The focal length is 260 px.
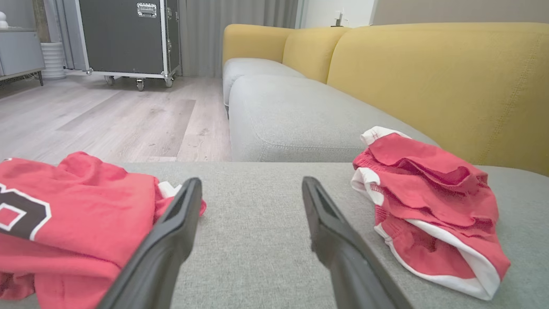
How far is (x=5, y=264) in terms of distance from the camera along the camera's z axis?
13.8 centimetres

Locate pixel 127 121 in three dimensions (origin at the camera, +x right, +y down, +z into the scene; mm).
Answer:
(-941, -215, 1577)

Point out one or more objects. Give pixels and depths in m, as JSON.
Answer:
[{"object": "dark number", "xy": [32, 210], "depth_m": 0.162}, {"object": "yellow backrest", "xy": [460, 85], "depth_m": 0.782}]

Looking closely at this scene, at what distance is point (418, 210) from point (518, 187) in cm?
36.3

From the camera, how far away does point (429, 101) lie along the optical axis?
0.88 meters

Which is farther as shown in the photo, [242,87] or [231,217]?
[242,87]

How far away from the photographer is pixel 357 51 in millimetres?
1349

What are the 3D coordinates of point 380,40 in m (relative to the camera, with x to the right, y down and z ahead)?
(0.464, -0.501, 1.191)

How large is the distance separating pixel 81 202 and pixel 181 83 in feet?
9.56

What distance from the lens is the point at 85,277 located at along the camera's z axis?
0.14 m

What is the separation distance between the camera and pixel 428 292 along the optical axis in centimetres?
22.4

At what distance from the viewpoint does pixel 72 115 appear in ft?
5.13

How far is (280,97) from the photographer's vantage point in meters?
0.97

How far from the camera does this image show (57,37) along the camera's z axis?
262.9 cm

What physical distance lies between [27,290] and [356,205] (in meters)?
0.33

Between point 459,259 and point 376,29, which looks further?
point 376,29

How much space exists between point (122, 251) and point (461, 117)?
890 mm

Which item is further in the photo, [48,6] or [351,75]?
[48,6]
